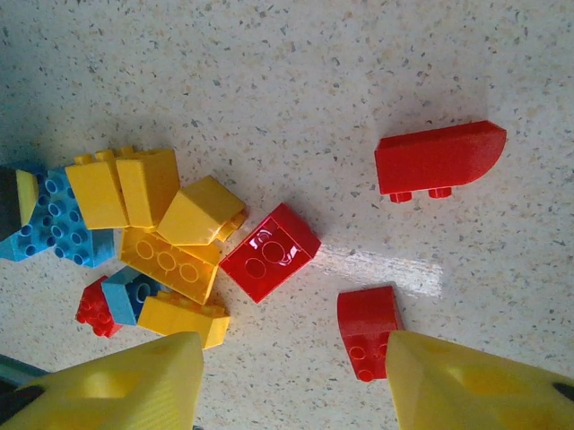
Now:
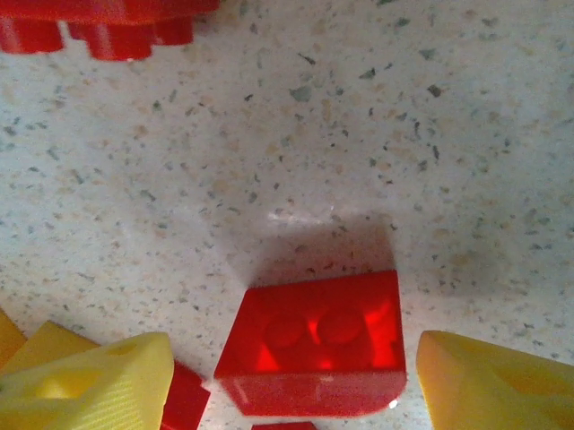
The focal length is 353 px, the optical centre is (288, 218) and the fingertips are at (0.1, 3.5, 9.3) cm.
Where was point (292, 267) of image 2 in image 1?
[417, 119]
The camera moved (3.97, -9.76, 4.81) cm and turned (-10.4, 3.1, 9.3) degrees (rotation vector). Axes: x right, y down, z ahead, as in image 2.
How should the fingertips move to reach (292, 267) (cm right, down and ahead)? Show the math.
In image 1: (417, 119)
Lens distortion: small
Without the rotation = (417, 119) rotated by (10.4, -3.1, -9.3) degrees = (381, 28)
Parallax in y = 28 - 267 = -239 px
Pixels from centre = 28 - 218 = -190 px
Depth = (focal length * move down - pixels from centre * move ahead) / parallax = (353 * (-9.76) - (-190) * 4.81) / (-239) = (-3445.28 - (-913.9)) / (-239) = -2531.38 / (-239) = 10.6 cm
Right of the camera = (x - centre x) * depth / focal length = (292 - 288) * 10.6 / 353 = 0.1 cm
Down from the camera = (y - centre y) * depth / focal length = (267 - 218) * 10.6 / 353 = 1.5 cm
From the fingertips = (right, down, depth) - fingertips = (0.1, 1.5, 10.6) - (0.1, 3.5, 9.3) = (0.0, -2.0, 1.3) cm
Between the fingers? no
